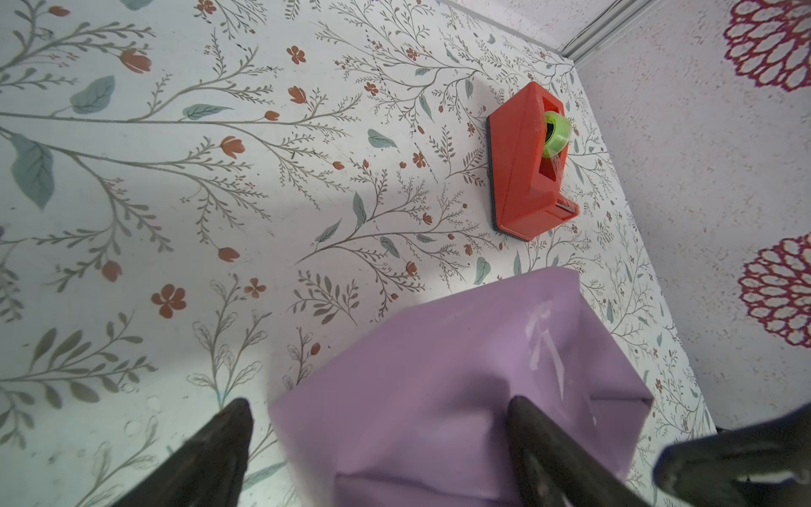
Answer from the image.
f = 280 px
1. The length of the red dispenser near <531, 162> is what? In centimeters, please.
16
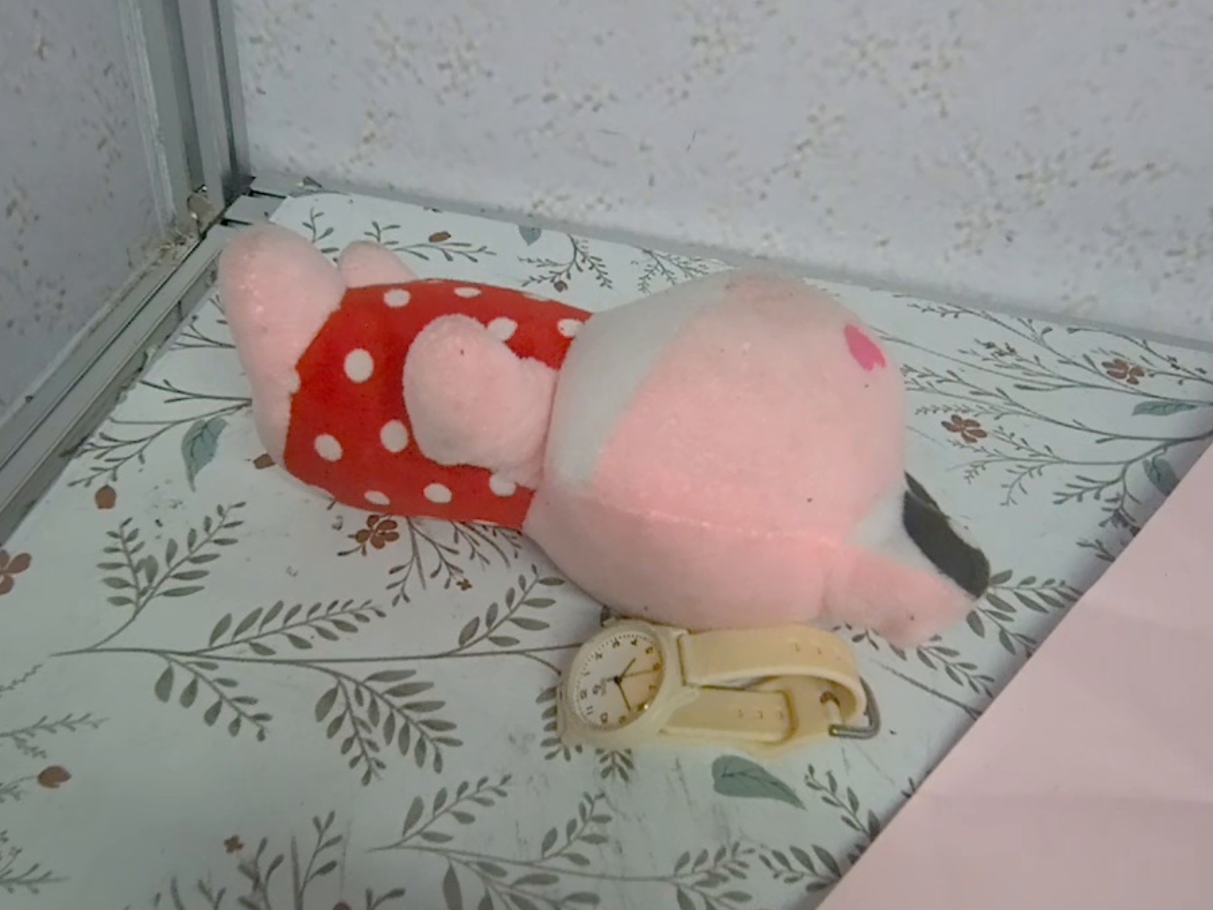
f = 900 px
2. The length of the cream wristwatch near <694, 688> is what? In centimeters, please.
8
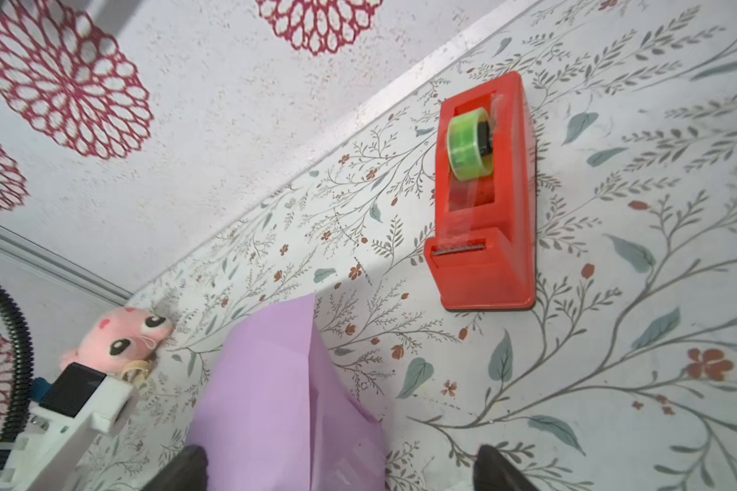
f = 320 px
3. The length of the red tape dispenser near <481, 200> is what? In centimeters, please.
16
